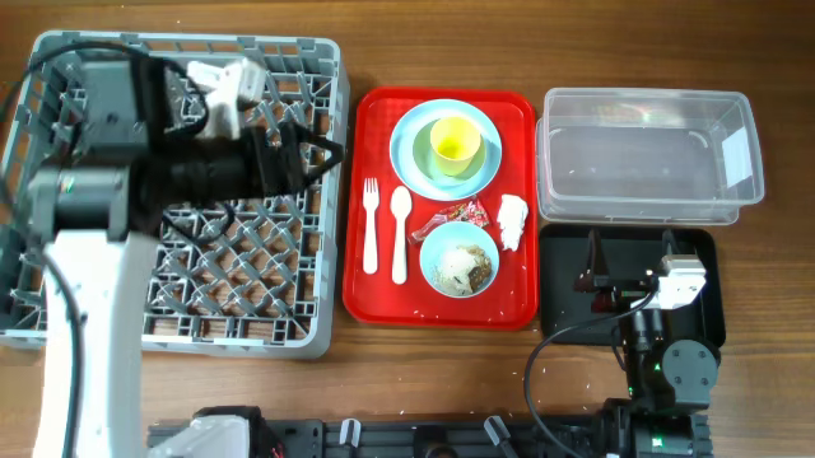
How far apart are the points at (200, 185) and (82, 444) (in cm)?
22.3
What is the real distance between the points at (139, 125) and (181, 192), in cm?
7.1
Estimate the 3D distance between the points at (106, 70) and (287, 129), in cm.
15.1
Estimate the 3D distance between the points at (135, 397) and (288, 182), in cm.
21.6
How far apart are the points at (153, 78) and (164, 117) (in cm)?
3.2
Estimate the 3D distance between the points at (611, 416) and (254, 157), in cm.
51.9
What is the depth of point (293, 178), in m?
0.53
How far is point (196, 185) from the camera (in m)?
0.50
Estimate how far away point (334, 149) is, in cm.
58.0
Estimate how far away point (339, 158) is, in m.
0.59
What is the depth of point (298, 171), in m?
0.53
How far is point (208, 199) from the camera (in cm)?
52.7
